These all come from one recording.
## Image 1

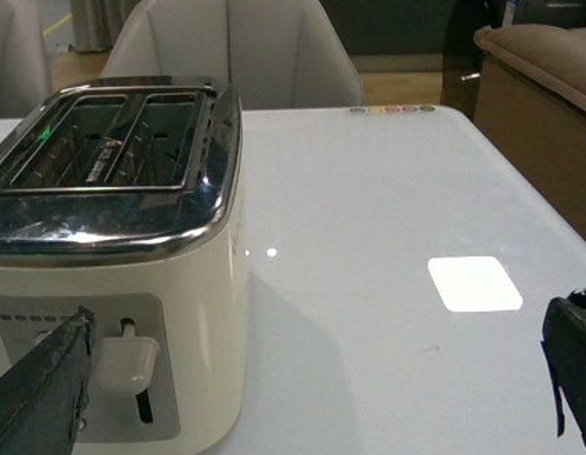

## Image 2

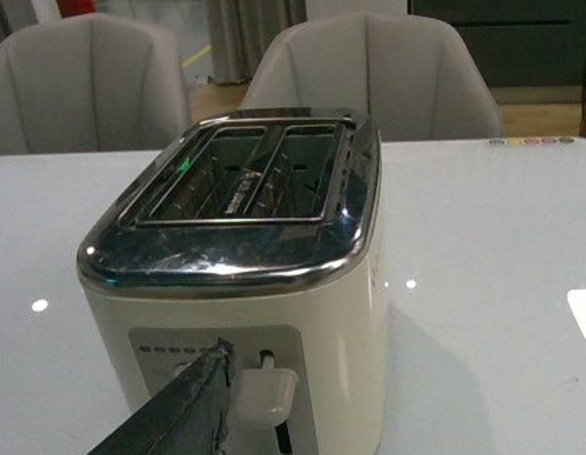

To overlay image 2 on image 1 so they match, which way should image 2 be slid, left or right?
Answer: left
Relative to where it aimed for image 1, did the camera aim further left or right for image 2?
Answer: left
